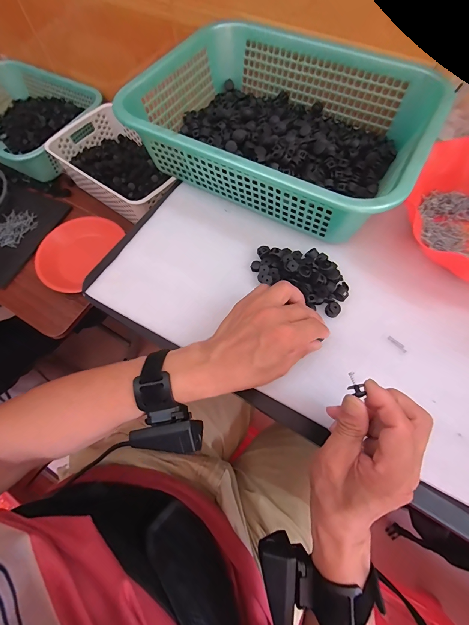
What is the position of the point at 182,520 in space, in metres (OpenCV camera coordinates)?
(-0.057, 0.227, 0.319)

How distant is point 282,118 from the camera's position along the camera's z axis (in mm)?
460

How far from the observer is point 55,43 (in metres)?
0.89

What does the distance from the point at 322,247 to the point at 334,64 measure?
30.1 cm

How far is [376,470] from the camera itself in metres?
0.21

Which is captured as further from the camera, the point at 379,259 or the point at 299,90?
the point at 299,90

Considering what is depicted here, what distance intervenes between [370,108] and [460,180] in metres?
0.18

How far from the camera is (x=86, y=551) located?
0.23 metres

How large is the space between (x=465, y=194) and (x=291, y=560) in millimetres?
494

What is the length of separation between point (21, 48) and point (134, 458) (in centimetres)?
122.3

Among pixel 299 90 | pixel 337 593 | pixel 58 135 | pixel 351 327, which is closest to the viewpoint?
pixel 337 593

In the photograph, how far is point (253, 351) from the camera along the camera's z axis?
0.27 metres

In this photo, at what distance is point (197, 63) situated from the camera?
18.69 inches

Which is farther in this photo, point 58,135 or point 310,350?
point 58,135

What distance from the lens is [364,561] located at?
250 mm

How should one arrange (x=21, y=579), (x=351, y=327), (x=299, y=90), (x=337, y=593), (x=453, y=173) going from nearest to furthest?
1. (x=21, y=579)
2. (x=337, y=593)
3. (x=351, y=327)
4. (x=453, y=173)
5. (x=299, y=90)

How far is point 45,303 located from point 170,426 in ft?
1.61

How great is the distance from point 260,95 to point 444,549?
3.448 feet

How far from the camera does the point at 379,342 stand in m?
0.34

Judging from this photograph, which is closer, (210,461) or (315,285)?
(315,285)

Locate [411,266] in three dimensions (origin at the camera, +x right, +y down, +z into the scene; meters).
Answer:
(0.227, -0.059, 0.376)

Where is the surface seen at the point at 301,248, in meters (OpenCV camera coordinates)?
(0.088, -0.084, 0.387)

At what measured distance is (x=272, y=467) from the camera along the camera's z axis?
0.46 m
